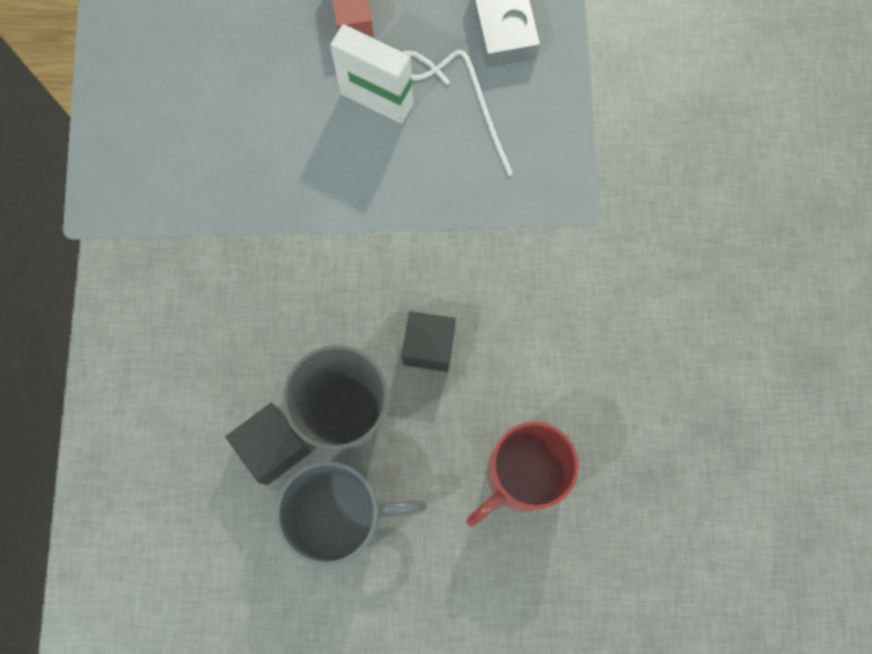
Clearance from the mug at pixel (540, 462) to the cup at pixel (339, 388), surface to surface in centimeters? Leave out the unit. 9
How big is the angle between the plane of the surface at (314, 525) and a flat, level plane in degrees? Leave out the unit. 0
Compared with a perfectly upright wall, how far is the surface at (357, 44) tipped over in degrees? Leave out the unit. 90
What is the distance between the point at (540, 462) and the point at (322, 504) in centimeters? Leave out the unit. 20
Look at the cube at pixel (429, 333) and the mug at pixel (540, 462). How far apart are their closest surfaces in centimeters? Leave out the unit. 8
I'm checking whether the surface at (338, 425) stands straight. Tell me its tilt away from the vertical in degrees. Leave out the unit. 90
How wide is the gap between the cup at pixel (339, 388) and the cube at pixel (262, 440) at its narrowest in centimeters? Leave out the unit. 1
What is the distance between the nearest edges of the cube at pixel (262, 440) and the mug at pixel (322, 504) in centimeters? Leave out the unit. 2
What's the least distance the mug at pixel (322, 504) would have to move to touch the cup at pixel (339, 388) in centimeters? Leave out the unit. 1
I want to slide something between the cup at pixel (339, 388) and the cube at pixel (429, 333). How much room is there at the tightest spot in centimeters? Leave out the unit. 3
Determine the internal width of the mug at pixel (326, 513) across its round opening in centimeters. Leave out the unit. 8
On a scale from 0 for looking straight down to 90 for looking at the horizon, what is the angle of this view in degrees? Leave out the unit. 13
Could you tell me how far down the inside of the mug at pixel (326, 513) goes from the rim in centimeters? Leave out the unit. 7
